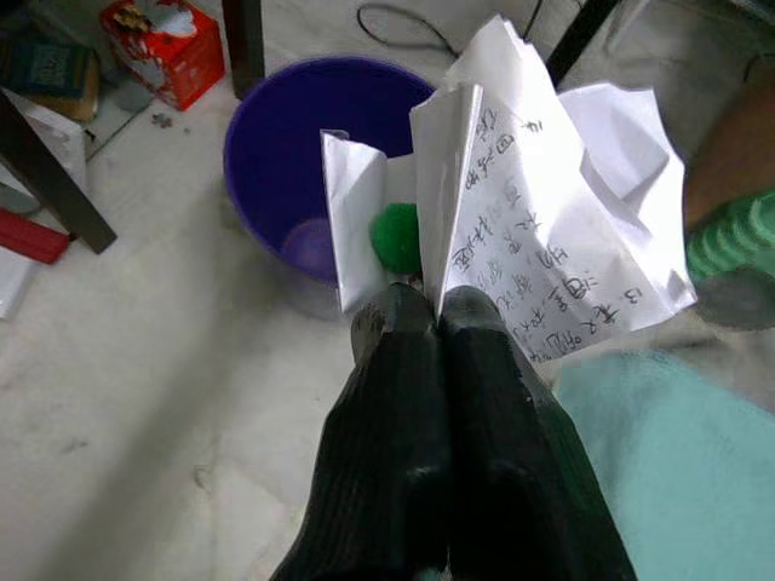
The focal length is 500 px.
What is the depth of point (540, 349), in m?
0.120
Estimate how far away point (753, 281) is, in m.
0.982
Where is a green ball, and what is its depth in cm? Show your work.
Position in the image: (394, 229)
Edge pixels: (393, 203), (397, 272)
Size in the image = √((397 - 393)² + (272 - 203)²) = 69 px
True size ≈ 1.7 cm
Depth = focal length × true size / size in the image = 500 × 1.7 / 69 = 12.3 cm
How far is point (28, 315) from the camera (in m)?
0.697
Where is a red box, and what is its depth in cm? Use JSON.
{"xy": [165, 39], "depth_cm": 75.8}
